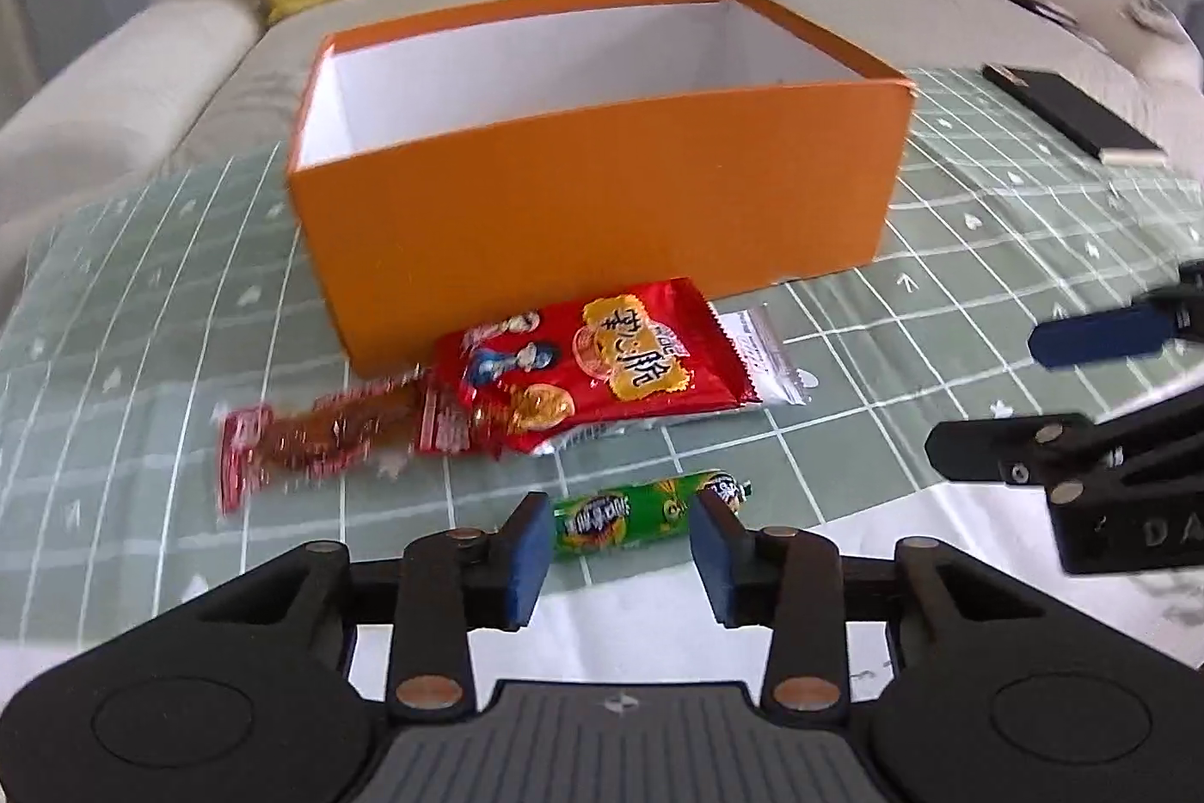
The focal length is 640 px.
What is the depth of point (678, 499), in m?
0.23
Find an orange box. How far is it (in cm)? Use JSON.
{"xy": [500, 157], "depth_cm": 24.0}
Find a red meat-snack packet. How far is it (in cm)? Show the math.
Position in the image: (643, 351)
Opposite edges: (429, 402), (727, 338)
Size in the image = √((727 − 429)² + (402 − 338)²) = 305 px
Physical size ≈ 13.1 cm
Depth = focal length × physical size / size in the image = 640 × 13.1 / 305 = 27.5 cm
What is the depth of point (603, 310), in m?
0.28
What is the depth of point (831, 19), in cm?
72.0
